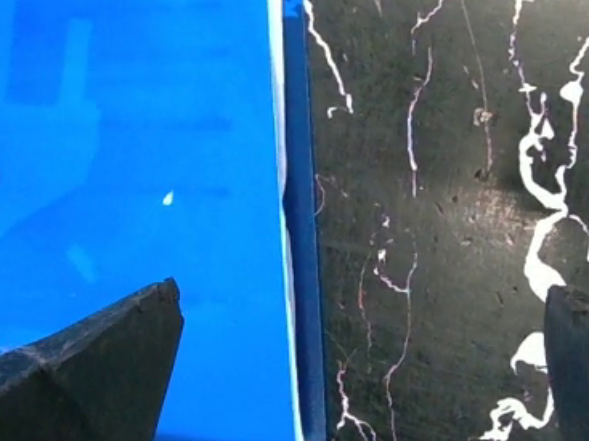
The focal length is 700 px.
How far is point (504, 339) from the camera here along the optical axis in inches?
10.16

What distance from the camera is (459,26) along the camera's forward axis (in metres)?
0.235

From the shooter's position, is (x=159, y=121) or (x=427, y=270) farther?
(x=159, y=121)

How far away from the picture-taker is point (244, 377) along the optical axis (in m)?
0.292

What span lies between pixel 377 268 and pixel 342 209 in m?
0.027

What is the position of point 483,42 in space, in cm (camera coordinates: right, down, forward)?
(6.5, -6.1, 23.3)

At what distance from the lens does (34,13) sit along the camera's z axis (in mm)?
298

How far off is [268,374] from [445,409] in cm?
7.3

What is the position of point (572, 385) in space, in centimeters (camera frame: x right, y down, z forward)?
(5.0, 3.0, 11.9)

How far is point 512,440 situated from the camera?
26.8cm

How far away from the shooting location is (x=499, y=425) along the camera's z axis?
0.881 ft

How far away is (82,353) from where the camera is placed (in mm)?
107

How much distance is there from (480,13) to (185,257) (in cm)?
15.4

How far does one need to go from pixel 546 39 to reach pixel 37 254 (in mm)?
238

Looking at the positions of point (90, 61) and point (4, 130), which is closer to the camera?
point (90, 61)

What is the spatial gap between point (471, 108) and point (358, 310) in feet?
0.305

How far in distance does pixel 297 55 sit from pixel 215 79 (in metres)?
0.035

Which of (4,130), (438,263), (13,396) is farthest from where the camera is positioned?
(4,130)

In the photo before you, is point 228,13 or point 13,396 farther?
point 228,13

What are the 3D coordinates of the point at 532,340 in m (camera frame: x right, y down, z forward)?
(0.090, 0.046, 0.254)

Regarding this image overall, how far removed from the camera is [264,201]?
0.907 ft

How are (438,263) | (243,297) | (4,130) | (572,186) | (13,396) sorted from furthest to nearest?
(4,130) → (243,297) → (438,263) → (572,186) → (13,396)

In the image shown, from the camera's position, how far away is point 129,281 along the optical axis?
314mm
